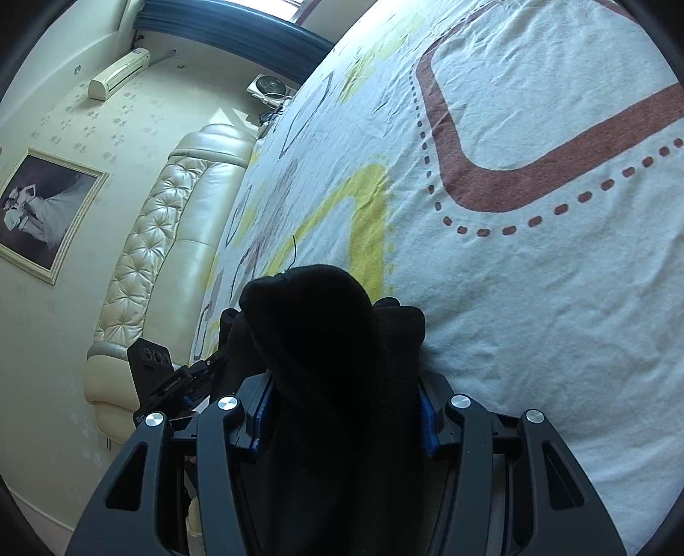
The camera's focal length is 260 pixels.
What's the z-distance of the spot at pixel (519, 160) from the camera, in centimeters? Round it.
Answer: Depth: 9 centimeters.
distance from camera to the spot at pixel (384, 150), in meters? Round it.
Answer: It's about 0.18 meters away.
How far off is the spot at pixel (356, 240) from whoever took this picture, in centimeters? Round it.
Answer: I'd say 18 centimeters.
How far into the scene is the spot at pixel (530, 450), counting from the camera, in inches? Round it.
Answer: That's 2 inches.
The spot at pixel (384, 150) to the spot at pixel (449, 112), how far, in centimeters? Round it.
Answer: Close to 6 centimeters.
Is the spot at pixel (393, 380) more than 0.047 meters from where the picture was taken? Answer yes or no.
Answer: yes
